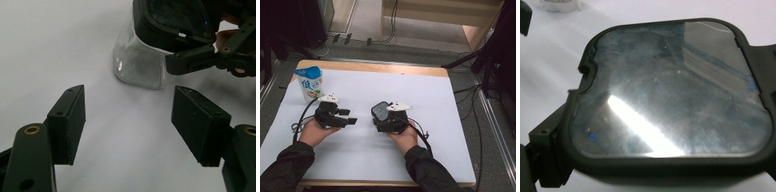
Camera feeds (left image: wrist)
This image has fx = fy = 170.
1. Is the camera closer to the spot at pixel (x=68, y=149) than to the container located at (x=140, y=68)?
yes
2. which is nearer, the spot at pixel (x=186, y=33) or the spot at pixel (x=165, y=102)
spot at pixel (x=186, y=33)
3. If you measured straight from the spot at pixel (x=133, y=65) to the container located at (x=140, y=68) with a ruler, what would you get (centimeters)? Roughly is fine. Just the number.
1
